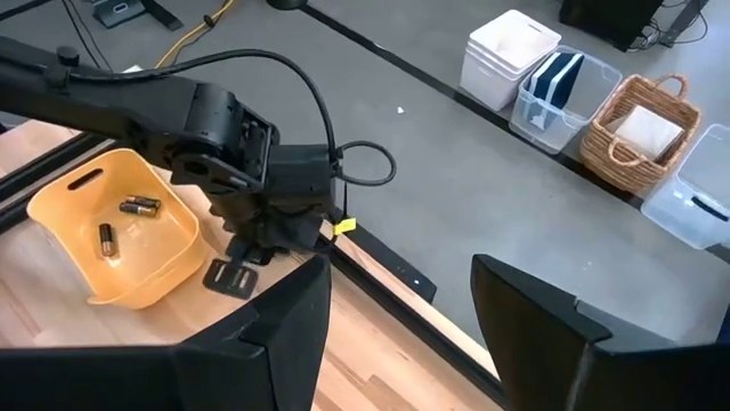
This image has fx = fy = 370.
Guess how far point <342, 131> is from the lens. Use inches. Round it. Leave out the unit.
71
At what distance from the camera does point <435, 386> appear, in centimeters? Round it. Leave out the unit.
45
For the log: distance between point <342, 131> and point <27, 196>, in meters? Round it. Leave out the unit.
1.35
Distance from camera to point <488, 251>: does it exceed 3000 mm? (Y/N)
N
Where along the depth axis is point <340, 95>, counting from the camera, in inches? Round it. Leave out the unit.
76
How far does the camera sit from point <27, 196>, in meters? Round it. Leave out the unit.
0.55
